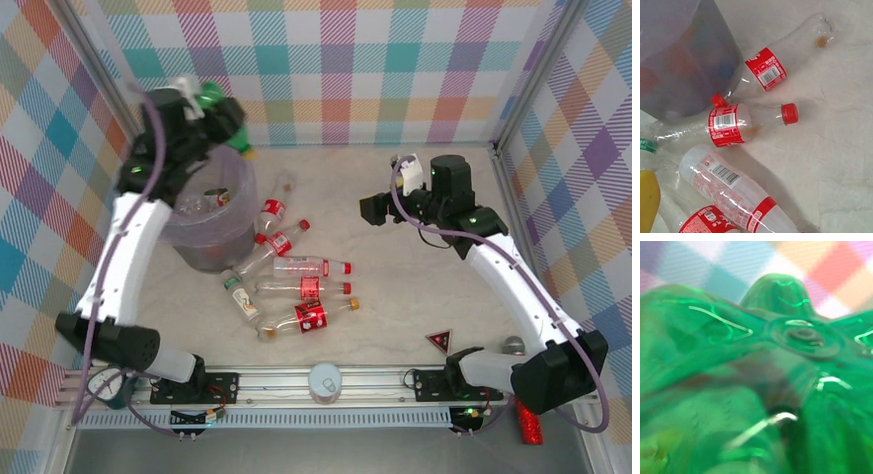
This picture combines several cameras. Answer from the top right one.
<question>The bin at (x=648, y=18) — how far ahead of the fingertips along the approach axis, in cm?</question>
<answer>23.6 centimeters</answer>
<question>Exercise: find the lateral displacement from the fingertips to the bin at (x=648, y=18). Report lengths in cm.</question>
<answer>left: 16.3 centimeters</answer>
